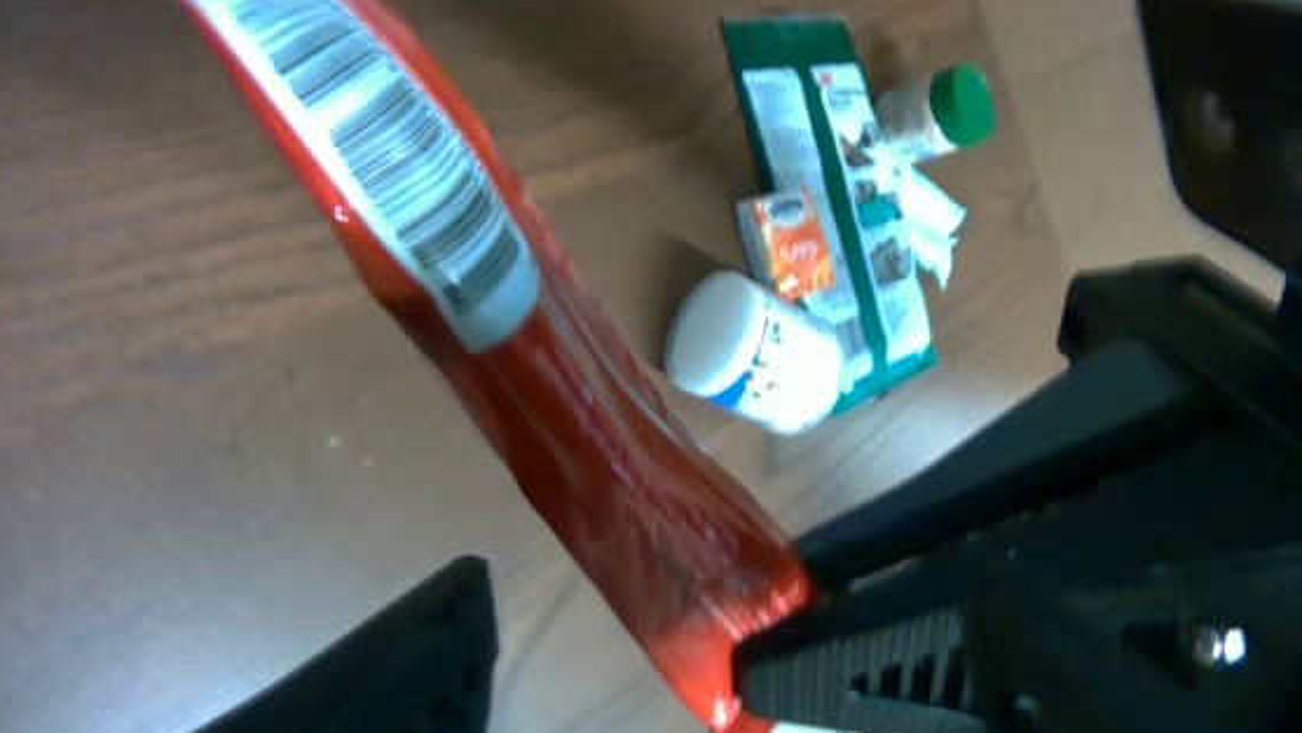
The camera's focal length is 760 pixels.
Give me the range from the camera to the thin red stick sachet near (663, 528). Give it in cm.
9.9cm.

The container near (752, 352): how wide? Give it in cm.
Close to 7.0cm.

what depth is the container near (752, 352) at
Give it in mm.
Approximately 427mm.

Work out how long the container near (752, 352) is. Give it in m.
Around 0.110m long.

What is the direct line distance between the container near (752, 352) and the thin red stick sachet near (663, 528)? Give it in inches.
My estimate is 13.0in.

